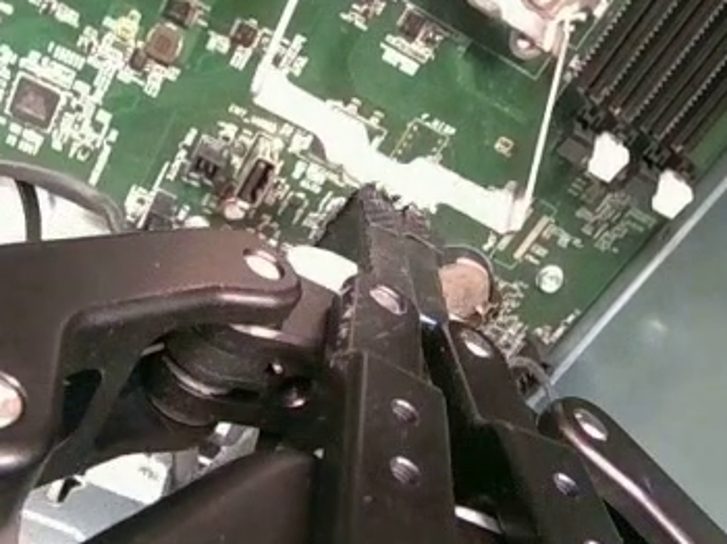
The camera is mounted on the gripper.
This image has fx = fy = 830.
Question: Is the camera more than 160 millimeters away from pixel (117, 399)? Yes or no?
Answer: no

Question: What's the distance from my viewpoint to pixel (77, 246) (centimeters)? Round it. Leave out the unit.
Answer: 9

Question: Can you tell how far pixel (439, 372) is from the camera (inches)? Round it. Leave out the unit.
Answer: 5

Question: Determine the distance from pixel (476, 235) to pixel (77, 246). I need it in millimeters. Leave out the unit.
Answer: 151

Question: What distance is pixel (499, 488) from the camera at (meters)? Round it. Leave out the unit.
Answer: 0.10

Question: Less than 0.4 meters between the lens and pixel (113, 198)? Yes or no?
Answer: yes

